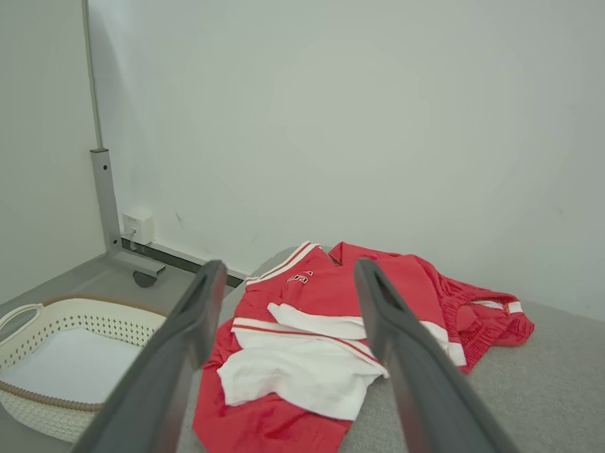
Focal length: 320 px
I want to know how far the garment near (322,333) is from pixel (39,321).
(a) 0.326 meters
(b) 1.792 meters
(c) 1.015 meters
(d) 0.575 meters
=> d
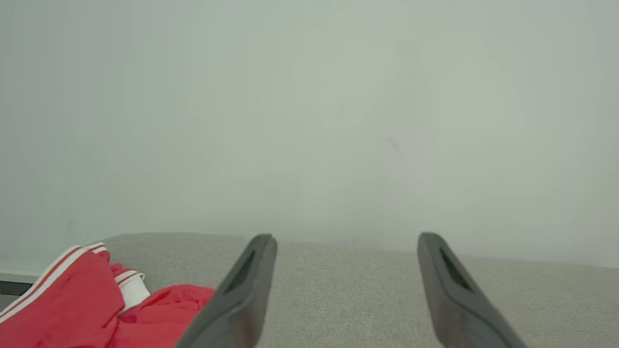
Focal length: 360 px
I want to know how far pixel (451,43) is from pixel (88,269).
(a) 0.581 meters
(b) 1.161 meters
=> a
